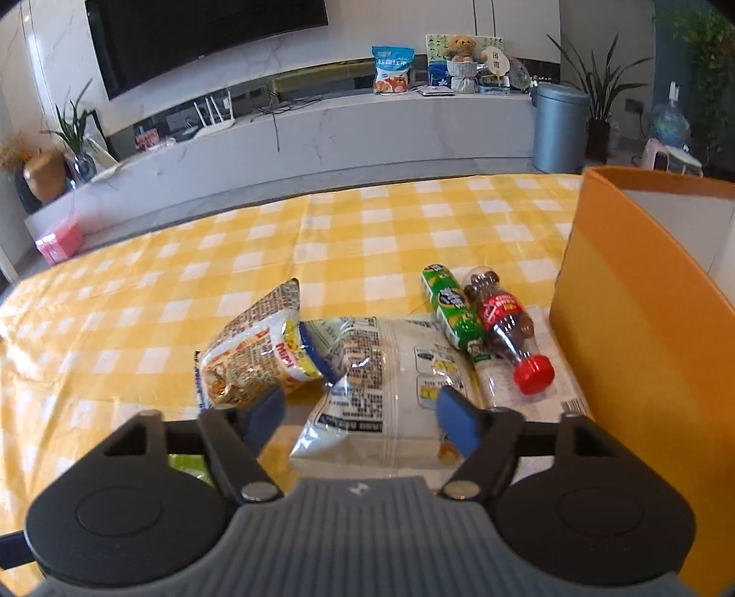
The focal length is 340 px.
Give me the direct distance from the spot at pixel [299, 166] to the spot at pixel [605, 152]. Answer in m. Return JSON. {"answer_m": 1.48}
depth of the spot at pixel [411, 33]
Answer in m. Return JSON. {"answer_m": 1.21}
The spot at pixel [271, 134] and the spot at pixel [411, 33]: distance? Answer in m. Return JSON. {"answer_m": 0.78}
